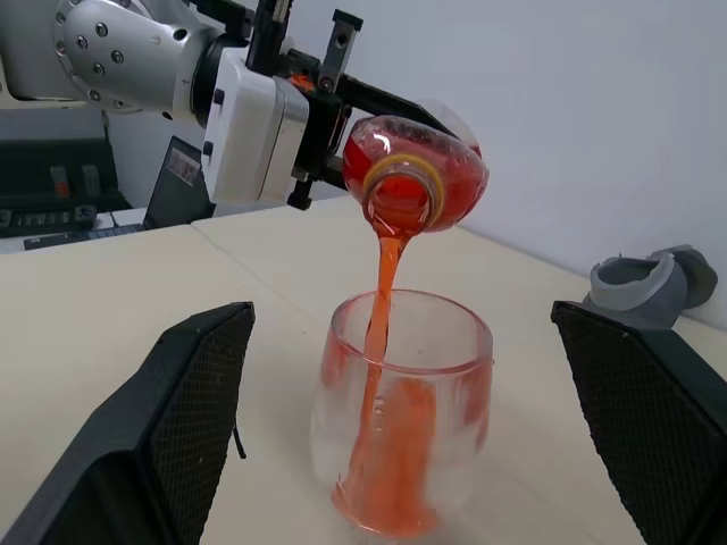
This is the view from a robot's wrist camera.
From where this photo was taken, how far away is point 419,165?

17.5 cm

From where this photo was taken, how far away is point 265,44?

17.0 cm

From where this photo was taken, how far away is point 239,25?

20.5 cm

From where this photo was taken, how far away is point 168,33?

20.0 cm

